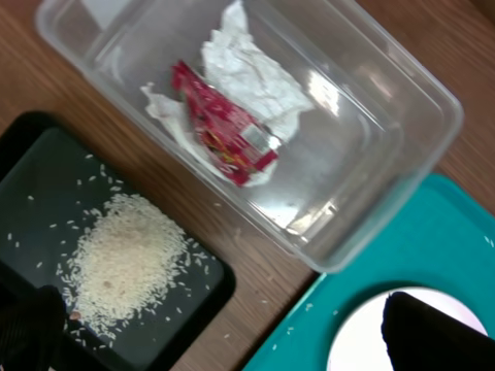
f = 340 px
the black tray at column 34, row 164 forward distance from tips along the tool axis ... 255 millimetres
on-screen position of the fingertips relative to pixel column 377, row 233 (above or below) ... Below
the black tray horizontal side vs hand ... Left
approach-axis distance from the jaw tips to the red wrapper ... 245 millimetres
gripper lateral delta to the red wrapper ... Right by 6 millimetres
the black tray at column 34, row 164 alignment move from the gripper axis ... Left by 201 millimetres, down by 62 millimetres
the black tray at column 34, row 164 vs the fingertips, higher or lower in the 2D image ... Higher
